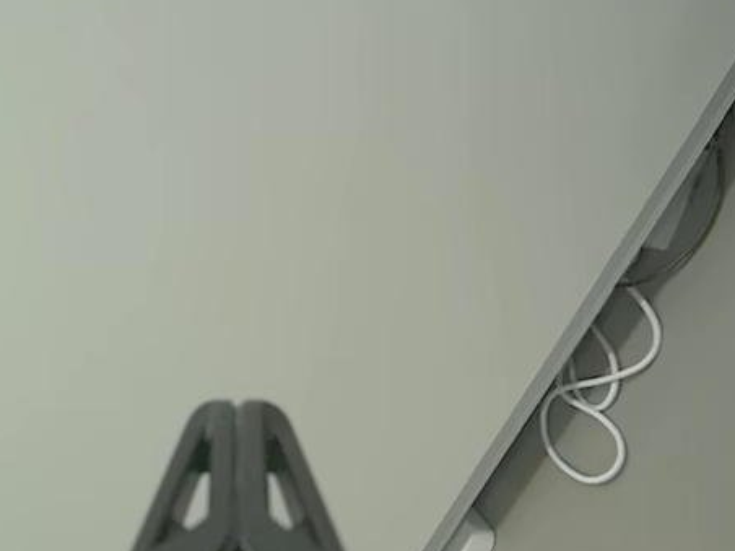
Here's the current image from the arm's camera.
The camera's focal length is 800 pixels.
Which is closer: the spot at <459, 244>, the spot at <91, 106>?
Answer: spot at <91, 106>
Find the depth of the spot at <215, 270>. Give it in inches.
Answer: 29
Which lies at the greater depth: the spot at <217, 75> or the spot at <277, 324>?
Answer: spot at <277, 324>
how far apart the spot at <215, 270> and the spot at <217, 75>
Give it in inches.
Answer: 7
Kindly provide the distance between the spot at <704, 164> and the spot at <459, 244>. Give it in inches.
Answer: 10
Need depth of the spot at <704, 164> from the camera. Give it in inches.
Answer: 34
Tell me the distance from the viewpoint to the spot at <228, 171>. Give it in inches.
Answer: 28
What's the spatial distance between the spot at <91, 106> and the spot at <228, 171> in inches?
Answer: 5
